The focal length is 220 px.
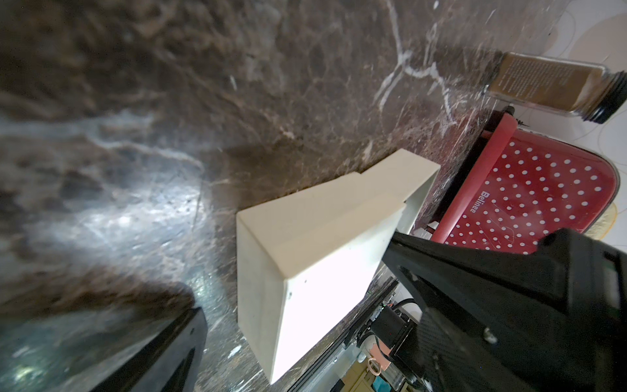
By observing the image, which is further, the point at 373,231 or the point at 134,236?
the point at 373,231

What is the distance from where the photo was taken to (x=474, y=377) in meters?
0.063

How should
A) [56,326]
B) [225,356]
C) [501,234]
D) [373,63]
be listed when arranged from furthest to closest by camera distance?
1. [501,234]
2. [225,356]
3. [373,63]
4. [56,326]

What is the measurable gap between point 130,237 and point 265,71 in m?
0.062

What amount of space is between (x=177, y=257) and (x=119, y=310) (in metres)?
0.023

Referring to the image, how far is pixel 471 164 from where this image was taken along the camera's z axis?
43.6 centimetres

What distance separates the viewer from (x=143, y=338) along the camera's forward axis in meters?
0.086

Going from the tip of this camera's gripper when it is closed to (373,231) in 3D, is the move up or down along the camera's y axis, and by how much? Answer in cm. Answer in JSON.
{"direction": "up", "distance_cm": 3.6}

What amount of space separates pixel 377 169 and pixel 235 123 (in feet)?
0.313

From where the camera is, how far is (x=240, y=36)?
0.060m

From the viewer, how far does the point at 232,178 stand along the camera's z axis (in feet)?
0.261

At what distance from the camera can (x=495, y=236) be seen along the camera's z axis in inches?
16.23

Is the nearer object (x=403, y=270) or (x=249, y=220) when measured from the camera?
(x=249, y=220)

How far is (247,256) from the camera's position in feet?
0.287

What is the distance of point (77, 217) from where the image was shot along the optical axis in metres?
0.054

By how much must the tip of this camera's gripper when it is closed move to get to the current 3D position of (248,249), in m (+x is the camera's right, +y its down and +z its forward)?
(-0.024, -0.031, -0.010)

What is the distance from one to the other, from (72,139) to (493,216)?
20.99 inches

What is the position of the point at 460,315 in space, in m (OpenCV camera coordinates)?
(0.087, 0.065, 0.127)

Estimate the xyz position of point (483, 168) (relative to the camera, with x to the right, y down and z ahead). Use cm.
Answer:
(30.9, -4.6, 39.2)

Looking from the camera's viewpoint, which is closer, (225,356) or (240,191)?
(240,191)

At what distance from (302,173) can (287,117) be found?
2.9 centimetres

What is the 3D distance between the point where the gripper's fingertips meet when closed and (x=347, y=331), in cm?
40.0

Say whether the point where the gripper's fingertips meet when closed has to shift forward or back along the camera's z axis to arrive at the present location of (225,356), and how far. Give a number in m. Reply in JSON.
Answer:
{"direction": "forward", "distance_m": 0.043}

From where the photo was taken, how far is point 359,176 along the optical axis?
12.9 cm

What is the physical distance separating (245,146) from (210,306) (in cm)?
7.6

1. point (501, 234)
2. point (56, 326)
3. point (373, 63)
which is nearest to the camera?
point (56, 326)

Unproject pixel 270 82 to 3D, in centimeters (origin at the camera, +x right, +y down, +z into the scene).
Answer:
(-1.3, -3.5, 7.2)
